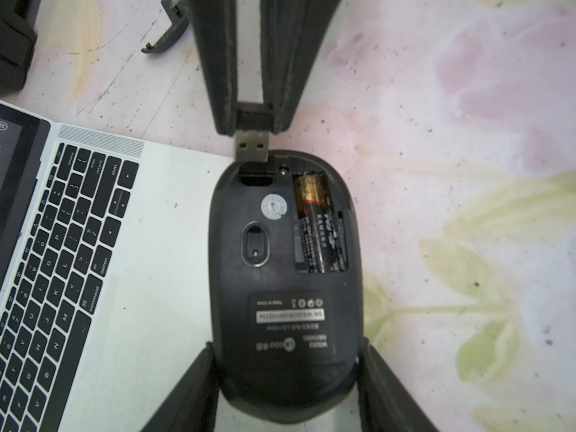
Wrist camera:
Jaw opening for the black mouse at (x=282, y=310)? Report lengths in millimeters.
53 mm
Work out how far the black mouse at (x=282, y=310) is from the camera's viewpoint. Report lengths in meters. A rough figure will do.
0.08 m
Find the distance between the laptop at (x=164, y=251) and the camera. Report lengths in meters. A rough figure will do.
0.15 m
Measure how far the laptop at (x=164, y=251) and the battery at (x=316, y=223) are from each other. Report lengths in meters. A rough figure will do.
0.10 m
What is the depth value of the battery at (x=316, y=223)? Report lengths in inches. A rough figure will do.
4 in
